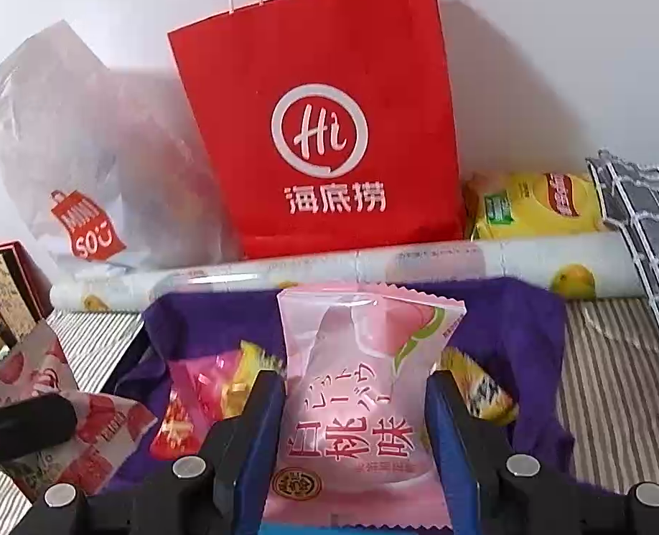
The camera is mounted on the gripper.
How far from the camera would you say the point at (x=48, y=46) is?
32.8 cm
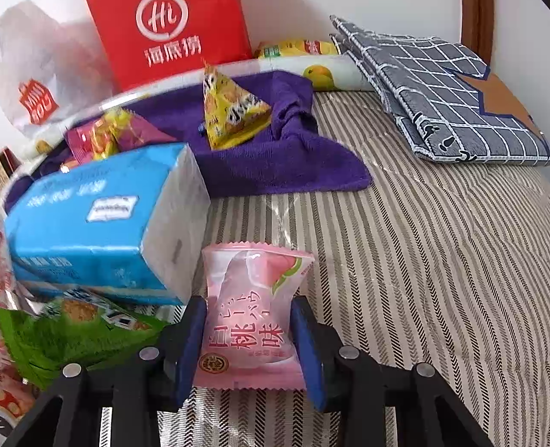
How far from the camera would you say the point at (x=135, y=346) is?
9.9 cm
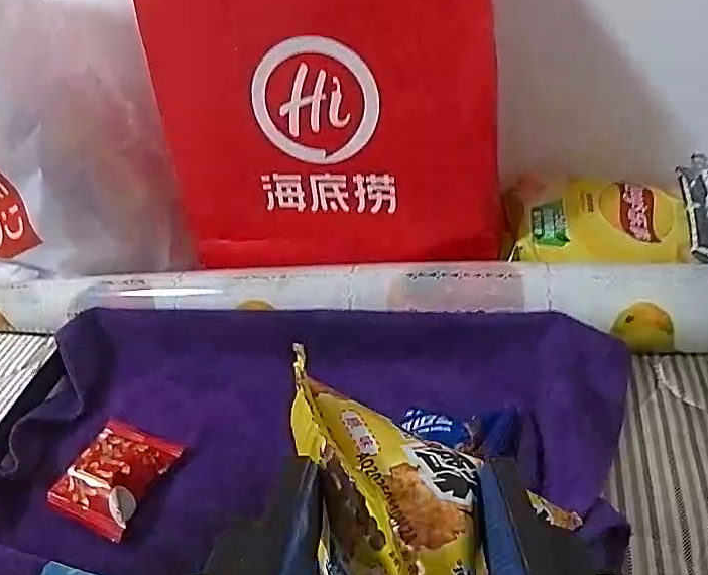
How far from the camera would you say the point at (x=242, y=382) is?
38.7 cm
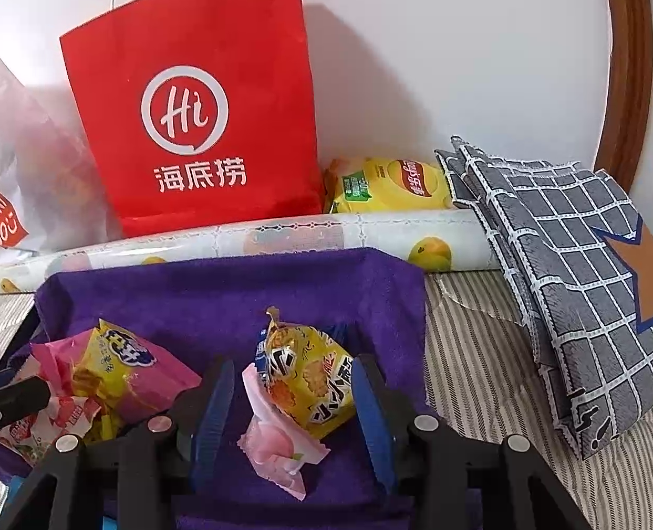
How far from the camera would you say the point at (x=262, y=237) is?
26.6 cm
